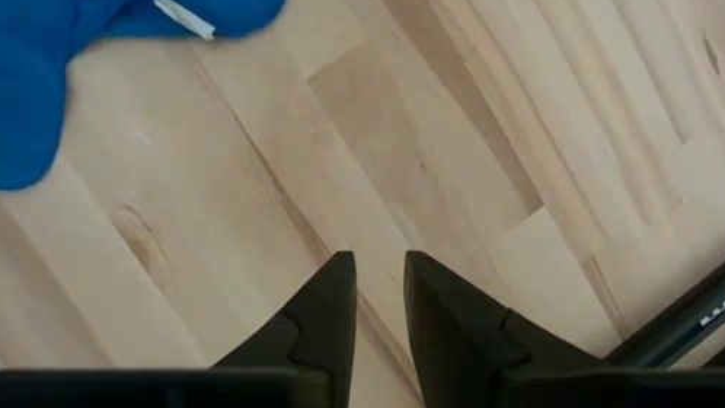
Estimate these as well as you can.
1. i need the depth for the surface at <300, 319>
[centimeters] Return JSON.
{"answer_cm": 7.1}
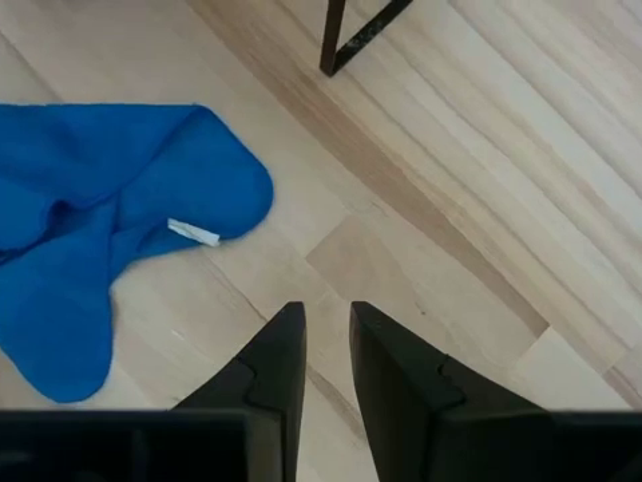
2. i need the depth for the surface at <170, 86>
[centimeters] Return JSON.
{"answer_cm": 29.9}
